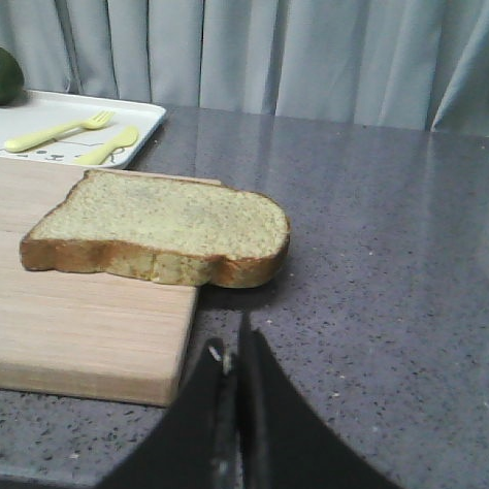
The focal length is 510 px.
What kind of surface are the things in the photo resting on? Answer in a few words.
A dark, speckled countertop
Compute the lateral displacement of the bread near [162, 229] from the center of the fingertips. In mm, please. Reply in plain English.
40 millimetres to the left.
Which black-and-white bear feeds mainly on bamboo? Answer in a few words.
The giant panda
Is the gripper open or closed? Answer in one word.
Closed
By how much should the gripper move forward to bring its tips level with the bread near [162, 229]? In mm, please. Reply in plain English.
Approximately 174 millimetres.
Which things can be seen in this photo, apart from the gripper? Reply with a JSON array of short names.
["slice of bread", "wooden board", "white tray", "yellow-green fork", "yellow-green utensil", "dark green object", "speckled countertop", "light curtain"]
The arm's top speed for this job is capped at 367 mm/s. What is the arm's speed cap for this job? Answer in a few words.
367 mm/s
